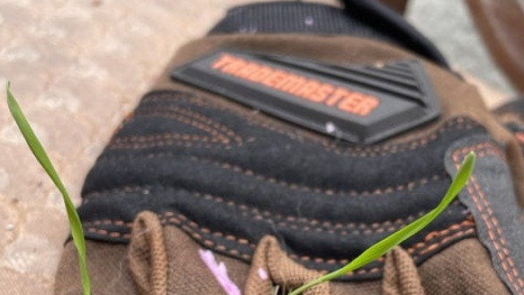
Tell me how far it is between pixel 442,101 and the trademaster logo patch at pixel 320,91. (in centimetres) Tell me briefly. About 3.8 cm apart.
how about the trademaster logo patch at pixel 320,91, is it farther than 66 cm from the camera
Return a boolean. False
distance pixel 200,130 and pixel 396,93
(in centimetres) Tell me briefly. Somewhere around 6.4 cm.
From the camera, how far is pixel 442,101 in centimetres? Answer in a sentence. The depth is 33.3 cm.
Range to pixel 452,133 in centimetres? Tell me briefly. Roughly 31.4 cm.
